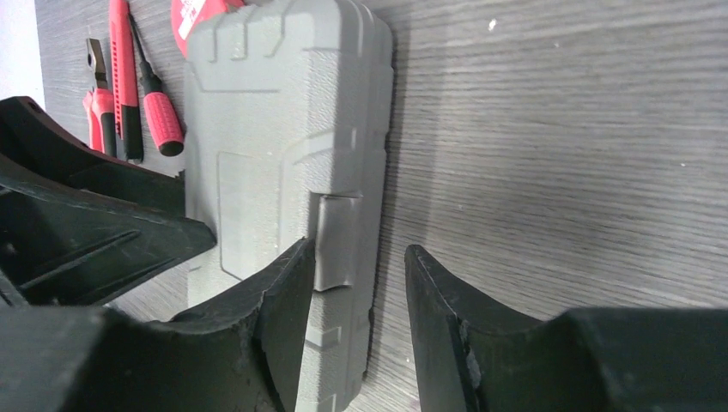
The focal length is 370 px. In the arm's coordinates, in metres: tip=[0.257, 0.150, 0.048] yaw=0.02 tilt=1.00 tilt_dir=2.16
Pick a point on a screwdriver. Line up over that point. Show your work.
Screwdriver: pixel (165, 129)
Spot straight below the gripper: (410, 237)
Error right in the picture ≈ -0.217 m
Error up in the picture ≈ 0.064 m
Picture right, in the arm's axes = (cos(yaw), sin(yaw)) = (cos(0.02), sin(0.02)) = (1.000, 0.020)
Picture up, in the arm's axes = (-sin(yaw), cos(yaw)) = (-0.020, 1.000)
Move = error right * picture right + error up * picture up = -0.217 * (1.000, 0.020) + 0.064 * (-0.020, 1.000) = (-0.218, 0.060) m
New position = tip + move = (0.257, 0.150) + (-0.218, 0.060) = (0.039, 0.210) m
Distance to move = sqrt((-0.218)^2 + 0.060^2) = 0.226 m
Lined up to begin with (within 0.02 m)? 0.226 >= 0.02, so no
